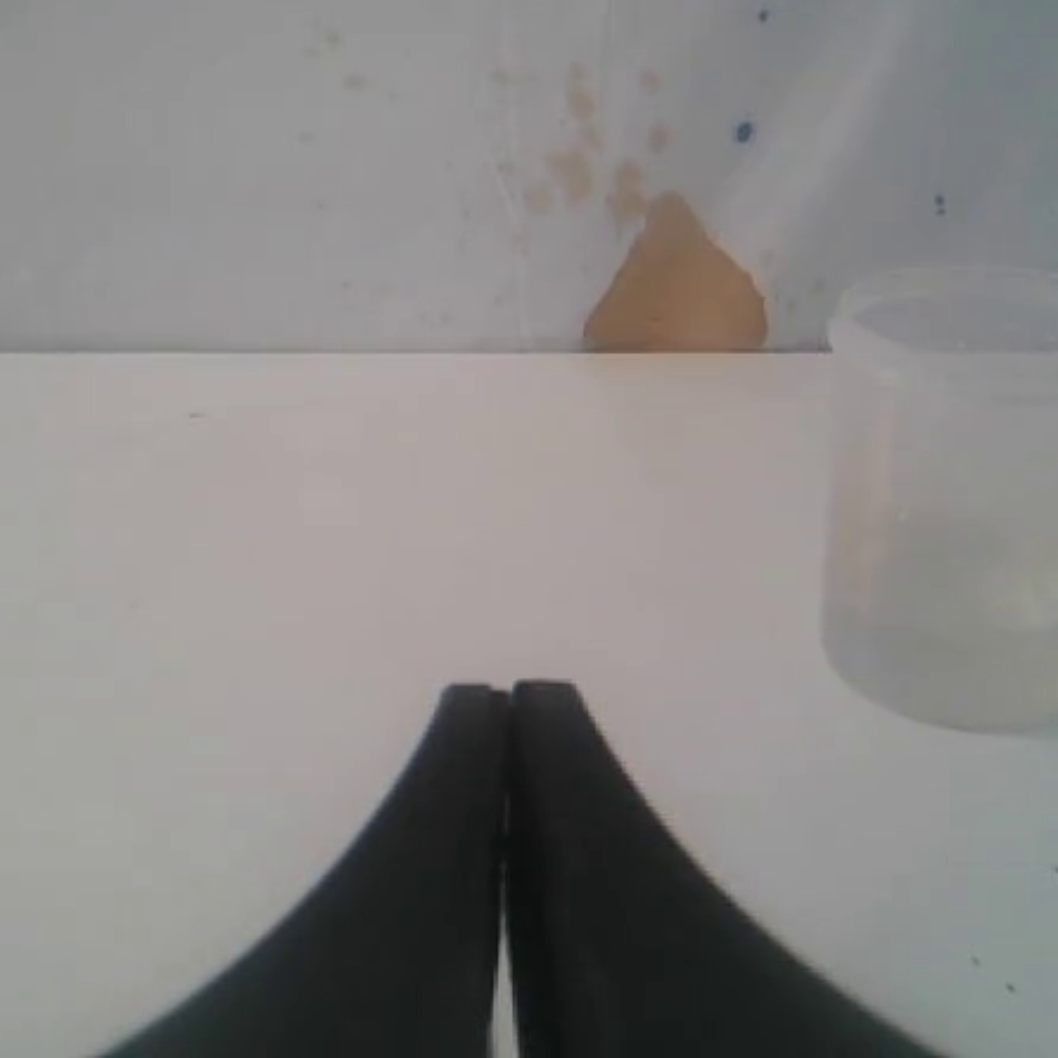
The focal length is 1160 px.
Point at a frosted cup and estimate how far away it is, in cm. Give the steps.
Pixel: (971, 504)
Endpoints: (908, 716), (1010, 269)
Size in the image = √((1010 - 908)² + (716 - 269)²) = 458 px
Physical size ≈ 15.8 cm
Distance from the camera = focal length × physical size / size in the image = 1160 × 15.8 / 458 = 40.0 cm
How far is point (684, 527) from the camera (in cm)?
53.0
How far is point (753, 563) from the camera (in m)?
0.502
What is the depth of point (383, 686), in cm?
43.2
